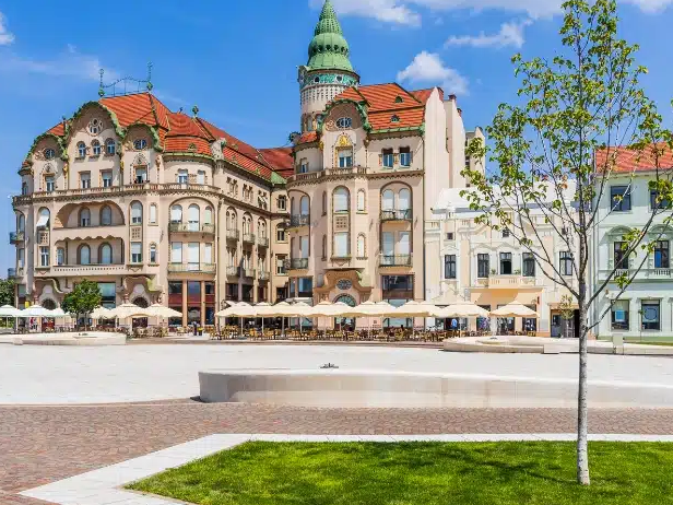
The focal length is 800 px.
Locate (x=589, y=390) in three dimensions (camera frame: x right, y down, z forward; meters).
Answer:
(5.23, 2.86, 16.80)

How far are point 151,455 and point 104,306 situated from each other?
2547 inches

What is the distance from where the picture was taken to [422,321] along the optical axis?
203 ft

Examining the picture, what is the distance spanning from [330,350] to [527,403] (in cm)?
2507

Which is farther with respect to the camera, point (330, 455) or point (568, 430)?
point (568, 430)

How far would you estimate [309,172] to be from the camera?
2710 inches

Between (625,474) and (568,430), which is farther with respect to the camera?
(568,430)

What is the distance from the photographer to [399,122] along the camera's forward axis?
217 feet

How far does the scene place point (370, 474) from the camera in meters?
9.97

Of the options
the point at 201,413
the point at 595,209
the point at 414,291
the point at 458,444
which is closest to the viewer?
the point at 595,209

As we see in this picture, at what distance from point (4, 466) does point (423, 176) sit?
5579 cm

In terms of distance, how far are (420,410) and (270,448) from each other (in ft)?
17.3

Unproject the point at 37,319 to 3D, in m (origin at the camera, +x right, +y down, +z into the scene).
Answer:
(-27.17, 6.11, 72.60)

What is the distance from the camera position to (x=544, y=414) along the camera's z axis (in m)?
15.6

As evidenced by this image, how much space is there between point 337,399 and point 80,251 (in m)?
63.0

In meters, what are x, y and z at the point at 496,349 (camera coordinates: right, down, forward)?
(7.38, 4.46, 37.36)

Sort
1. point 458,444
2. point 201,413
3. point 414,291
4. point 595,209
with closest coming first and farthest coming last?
1. point 595,209
2. point 458,444
3. point 201,413
4. point 414,291

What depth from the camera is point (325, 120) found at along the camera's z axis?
67144 millimetres

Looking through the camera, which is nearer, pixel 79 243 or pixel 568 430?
pixel 568 430

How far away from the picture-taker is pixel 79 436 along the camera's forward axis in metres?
12.9

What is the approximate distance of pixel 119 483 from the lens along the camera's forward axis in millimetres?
9614

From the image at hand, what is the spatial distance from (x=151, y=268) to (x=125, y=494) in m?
63.7

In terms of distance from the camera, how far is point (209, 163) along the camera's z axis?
243ft
